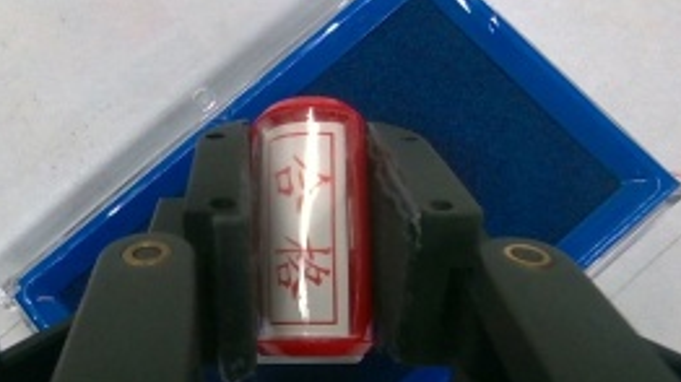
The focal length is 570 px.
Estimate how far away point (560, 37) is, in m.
0.15
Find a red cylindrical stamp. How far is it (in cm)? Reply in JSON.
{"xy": [310, 128], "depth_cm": 10.5}
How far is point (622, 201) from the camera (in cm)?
12.5
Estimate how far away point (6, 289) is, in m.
0.13
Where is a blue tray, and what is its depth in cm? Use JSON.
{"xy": [414, 55], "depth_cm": 13.6}
